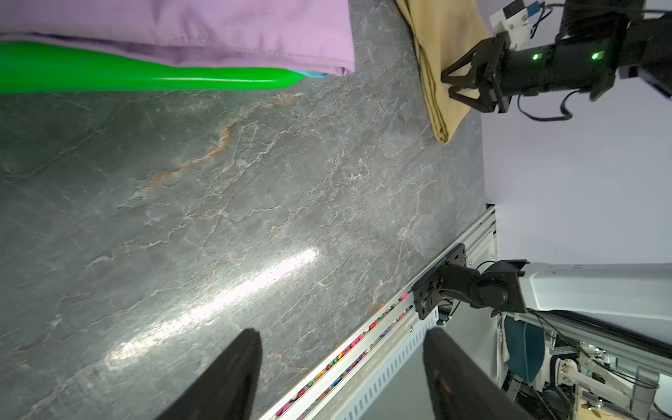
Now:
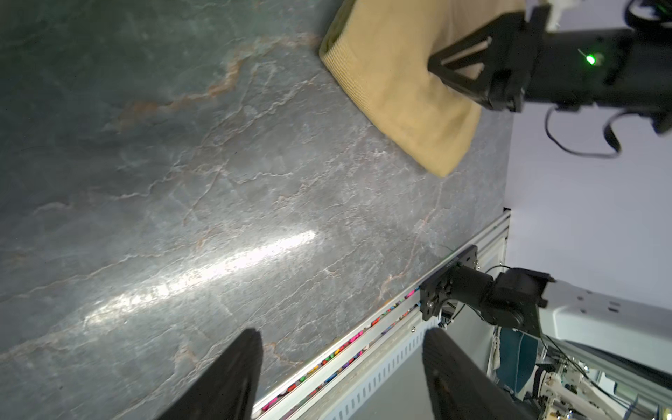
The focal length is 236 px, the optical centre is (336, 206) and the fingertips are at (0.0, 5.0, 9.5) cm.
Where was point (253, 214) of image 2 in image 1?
[251, 244]
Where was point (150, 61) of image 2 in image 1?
[163, 141]
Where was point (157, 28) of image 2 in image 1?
[166, 117]
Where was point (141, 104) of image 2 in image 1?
[158, 174]
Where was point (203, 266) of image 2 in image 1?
[215, 292]
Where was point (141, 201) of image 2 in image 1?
[163, 246]
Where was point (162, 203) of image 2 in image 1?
[179, 245]
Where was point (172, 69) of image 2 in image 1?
[179, 143]
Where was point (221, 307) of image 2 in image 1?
[232, 324]
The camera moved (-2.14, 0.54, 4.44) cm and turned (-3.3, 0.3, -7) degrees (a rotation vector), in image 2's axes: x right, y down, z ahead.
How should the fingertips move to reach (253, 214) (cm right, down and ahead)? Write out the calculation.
Match in image 1: (251, 244)
Lens distortion: small
With the camera's turn undone = (251, 244) rotated by (3.3, -0.3, 7) degrees = (247, 220)
Disparity in x = 247 − 253 = -6 px, too small to triangulate
Depth ≈ 19.8 cm
Right of the camera = (x − centre x) × depth / focal length = (253 − 336) × 19.8 / 236 = -7.0 cm
Down from the camera = (y − centre y) × depth / focal length = (214 − 206) × 19.8 / 236 = 0.7 cm
From the fingertips = (right, down, depth) − fingertips = (-7.0, 0.7, 19.8) − (0.0, 5.0, 9.5) = (-7.0, -4.3, 10.3) cm
Would the fingertips close on that exact spot? no
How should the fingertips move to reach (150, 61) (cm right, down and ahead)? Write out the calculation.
Match in image 1: (163, 141)
Lens distortion: small, but non-square pixels can throw off triangulation
Depth ≈ 14.4 cm
Right of the camera ≈ -11.5 cm
Down from the camera ≈ -8.3 cm
From the fingertips = (right, down, depth) − fingertips = (-11.5, -8.3, 14.4) − (0.0, 5.0, 9.5) = (-11.5, -13.3, 4.9) cm
Would the fingertips close on that exact spot? no
